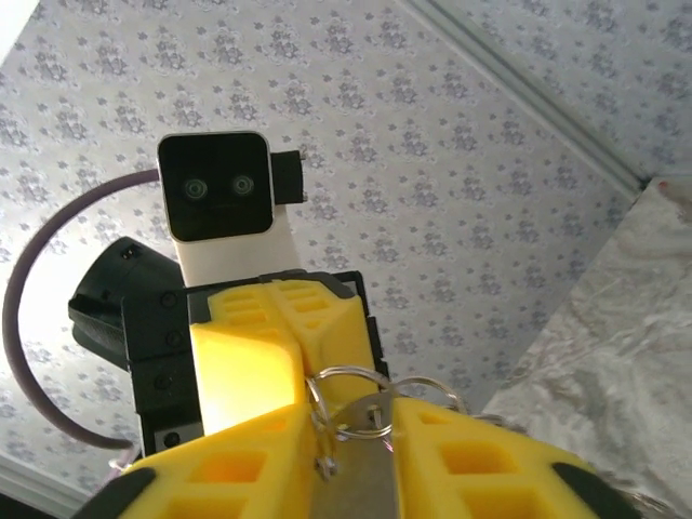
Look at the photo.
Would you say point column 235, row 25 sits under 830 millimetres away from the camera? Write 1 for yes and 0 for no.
1
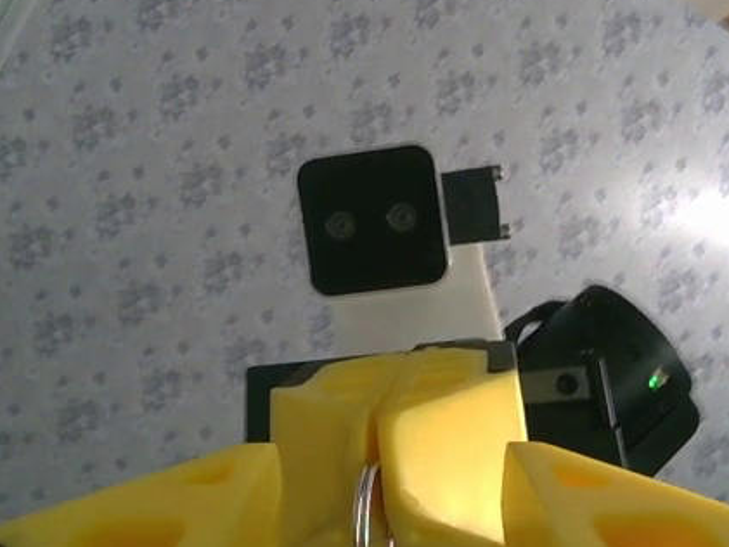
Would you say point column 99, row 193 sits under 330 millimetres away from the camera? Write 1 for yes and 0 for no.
0
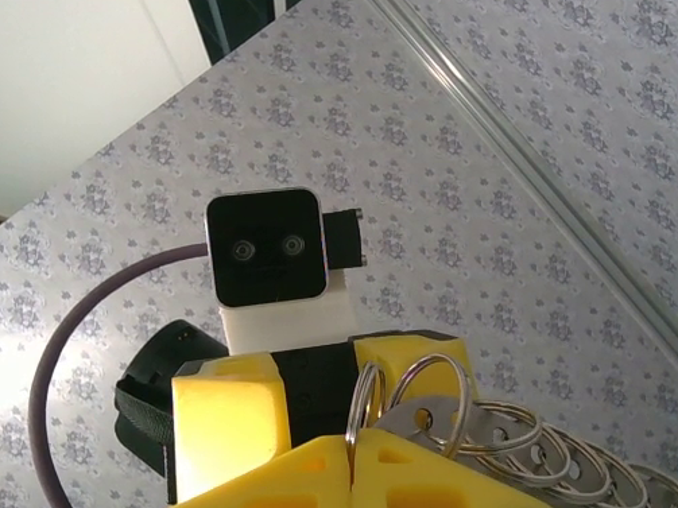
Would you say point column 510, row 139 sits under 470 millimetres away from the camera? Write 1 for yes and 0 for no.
0
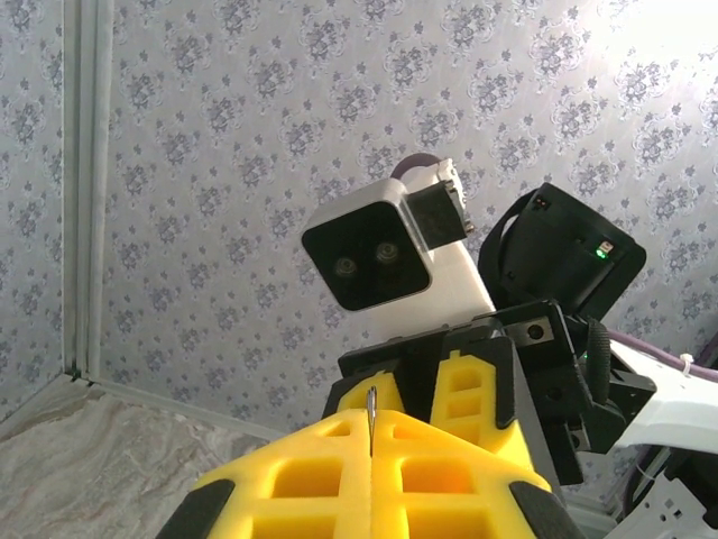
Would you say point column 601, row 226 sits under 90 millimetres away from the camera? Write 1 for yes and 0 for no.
0
